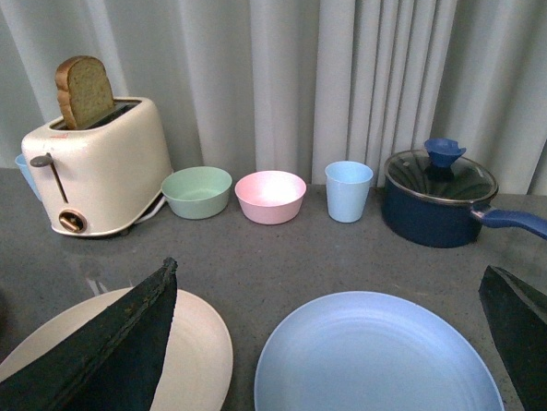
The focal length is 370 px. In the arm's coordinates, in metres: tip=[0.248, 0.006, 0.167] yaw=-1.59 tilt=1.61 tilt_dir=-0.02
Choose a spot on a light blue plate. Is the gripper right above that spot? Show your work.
Light blue plate: at (357, 350)
Where the gripper would land: below the image
Offset right in the image ≈ 0.051 m
Offset up in the image ≈ 0.189 m
Image right, in the arm's axes = (cos(yaw), sin(yaw)) = (cos(-1.59), sin(-1.59)) = (-0.019, -1.000)
Image up, in the arm's axes = (-sin(yaw), cos(yaw)) = (1.000, -0.019)
Move = offset right × image right + offset up × image up = 0.051 × (-0.019, -1.000) + 0.189 × (1.000, -0.019) = (0.188, -0.055) m
Goal = tip + move = (0.248, 0.006) + (0.188, -0.055) = (0.436, -0.049) m
Distance to move = √(0.188² + (-0.055)²) = 0.196 m
Lined up (within 0.02 m)? 0.196 ≥ 0.02, so no
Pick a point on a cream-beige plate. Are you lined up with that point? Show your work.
Cream-beige plate: at (196, 378)
Where the gripper would land: below the image
Offset right in the image ≈ -0.111 m
Offset up in the image ≈ 0.153 m
Image right, in the arm's axes = (cos(yaw), sin(yaw)) = (cos(-1.59), sin(-1.59)) = (-0.019, -1.000)
Image up, in the arm's axes = (-sin(yaw), cos(yaw)) = (1.000, -0.019)
Move = offset right × image right + offset up × image up = -0.111 × (-0.019, -1.000) + 0.153 × (1.000, -0.019) = (0.155, 0.108) m
Goal = tip + move = (0.248, 0.006) + (0.155, 0.108) = (0.403, 0.114) m
Distance to move = √(0.155² + 0.108²) = 0.189 m
Lined up (within 0.02 m)? 0.189 ≥ 0.02, so no
